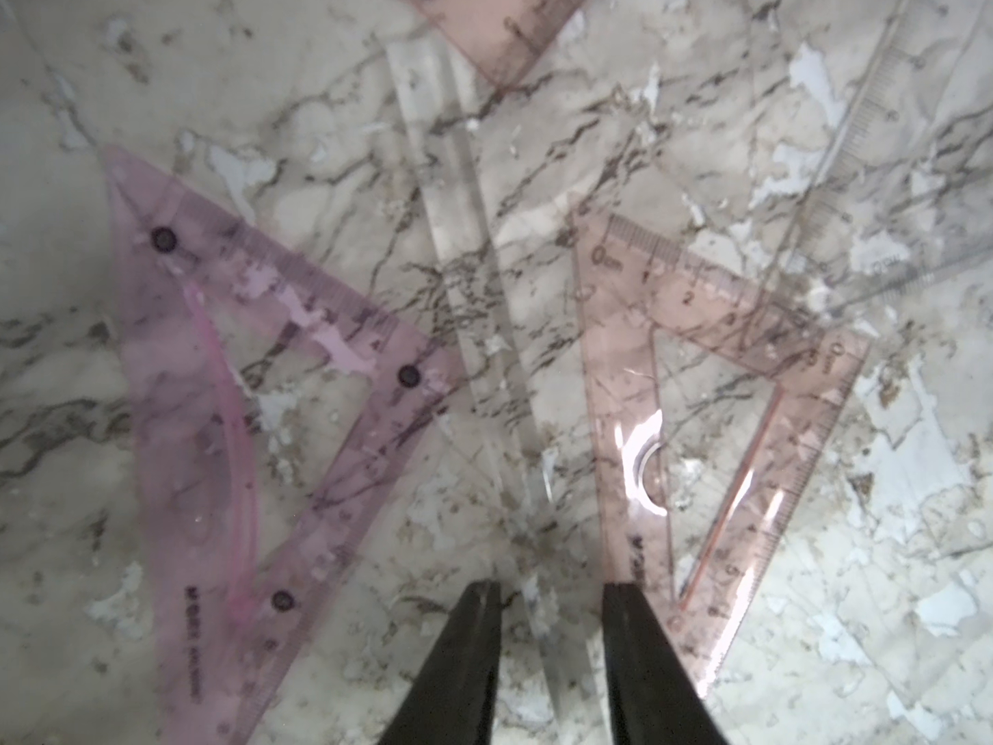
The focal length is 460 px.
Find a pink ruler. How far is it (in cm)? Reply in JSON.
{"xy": [236, 612], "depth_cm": 9.4}
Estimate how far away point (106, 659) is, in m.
0.093
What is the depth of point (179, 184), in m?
0.082
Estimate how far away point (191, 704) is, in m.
0.096
